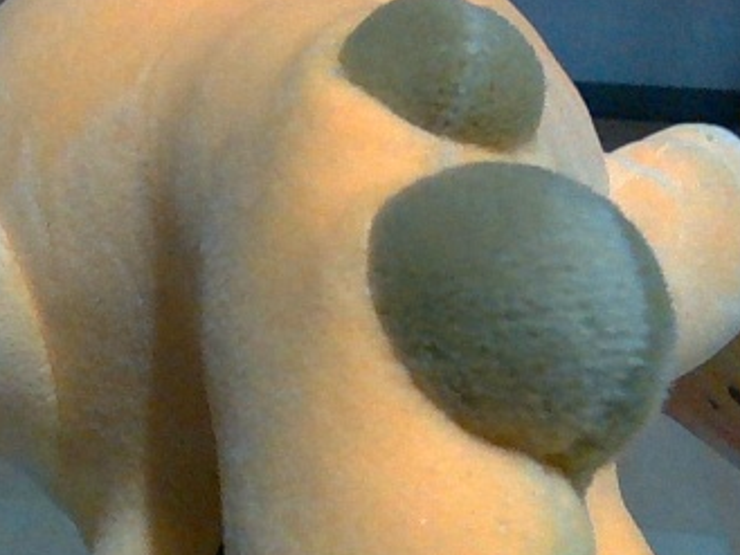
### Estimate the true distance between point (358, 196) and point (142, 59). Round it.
approx. 2 inches

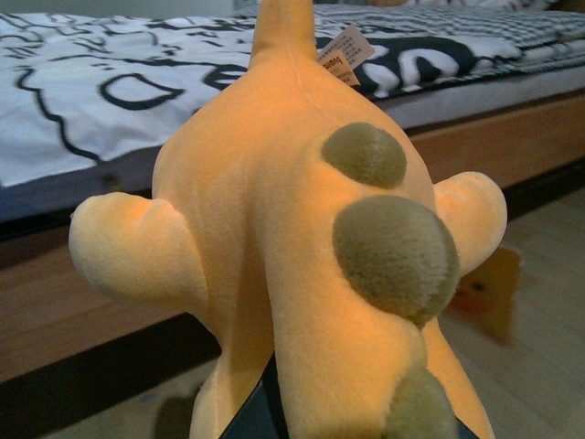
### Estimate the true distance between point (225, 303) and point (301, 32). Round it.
approx. 5 inches

